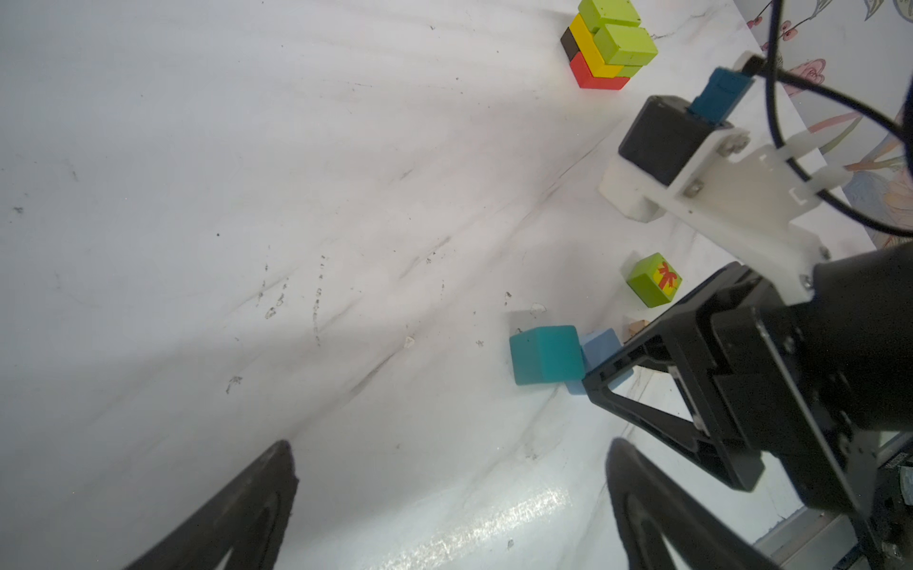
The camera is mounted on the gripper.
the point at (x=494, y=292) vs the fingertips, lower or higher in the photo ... Higher.
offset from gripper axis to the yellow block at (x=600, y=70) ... 148 mm to the right, then 116 mm up.
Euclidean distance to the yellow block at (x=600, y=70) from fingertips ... 352 mm.
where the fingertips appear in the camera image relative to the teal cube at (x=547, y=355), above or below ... Below.
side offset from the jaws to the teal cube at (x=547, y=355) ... 56 mm to the right.
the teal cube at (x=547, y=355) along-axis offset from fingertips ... 83 mm.
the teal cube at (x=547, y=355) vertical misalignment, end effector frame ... 32 mm down.
